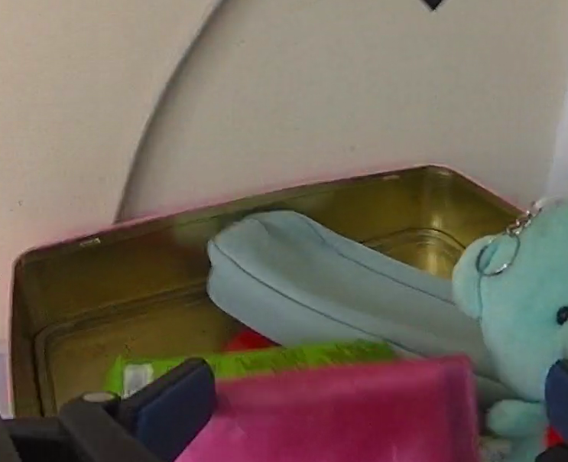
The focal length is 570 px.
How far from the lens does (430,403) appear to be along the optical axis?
0.498 ft

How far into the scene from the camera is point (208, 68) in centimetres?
31.8

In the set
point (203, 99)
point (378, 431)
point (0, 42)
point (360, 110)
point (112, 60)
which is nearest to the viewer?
point (378, 431)

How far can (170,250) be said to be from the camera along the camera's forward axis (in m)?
0.35

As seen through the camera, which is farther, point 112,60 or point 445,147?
point 445,147

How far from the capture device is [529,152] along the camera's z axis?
456mm

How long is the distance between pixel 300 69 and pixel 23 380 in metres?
0.23

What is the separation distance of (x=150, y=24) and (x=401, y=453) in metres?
0.25

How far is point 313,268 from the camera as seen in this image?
0.31 m

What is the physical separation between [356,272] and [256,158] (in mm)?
98

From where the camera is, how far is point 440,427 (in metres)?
0.15

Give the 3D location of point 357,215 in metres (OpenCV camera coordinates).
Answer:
(0.051, -0.011, 0.398)

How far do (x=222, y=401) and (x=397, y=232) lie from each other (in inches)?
11.38

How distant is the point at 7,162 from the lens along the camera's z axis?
296 millimetres

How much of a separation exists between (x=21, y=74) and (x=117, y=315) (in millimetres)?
157

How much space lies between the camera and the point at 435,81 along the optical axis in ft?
1.26

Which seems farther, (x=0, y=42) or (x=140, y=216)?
(x=140, y=216)

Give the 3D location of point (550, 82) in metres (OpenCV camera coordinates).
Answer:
(0.218, -0.125, 0.427)

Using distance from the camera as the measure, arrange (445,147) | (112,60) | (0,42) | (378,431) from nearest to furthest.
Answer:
1. (378,431)
2. (0,42)
3. (112,60)
4. (445,147)

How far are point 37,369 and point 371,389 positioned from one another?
0.22 metres

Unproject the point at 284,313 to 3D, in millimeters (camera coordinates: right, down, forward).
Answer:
(0, 40, 282)

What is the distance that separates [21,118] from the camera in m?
0.29
